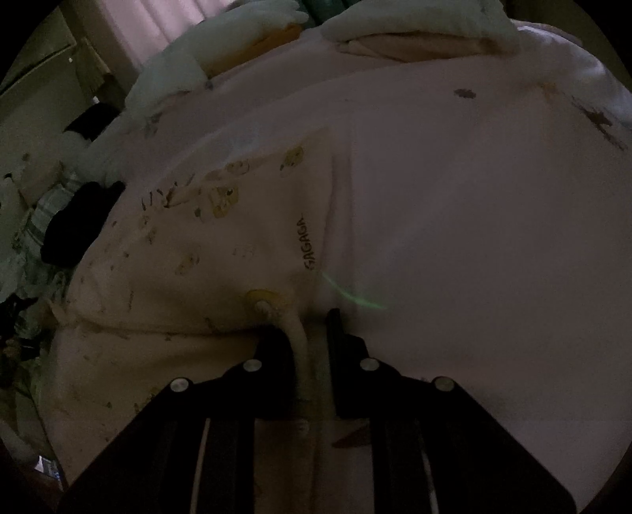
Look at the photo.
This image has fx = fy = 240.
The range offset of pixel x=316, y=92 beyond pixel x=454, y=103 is 9 cm.
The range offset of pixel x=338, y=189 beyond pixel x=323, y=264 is 3 cm.
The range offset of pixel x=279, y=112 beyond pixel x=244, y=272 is 13 cm.
